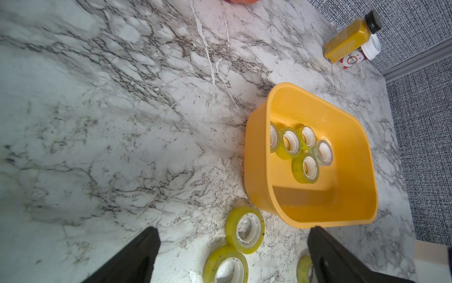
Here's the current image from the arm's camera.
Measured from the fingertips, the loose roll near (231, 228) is 90 millimetres away.
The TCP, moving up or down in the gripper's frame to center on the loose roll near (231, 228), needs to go 70 millimetres down.
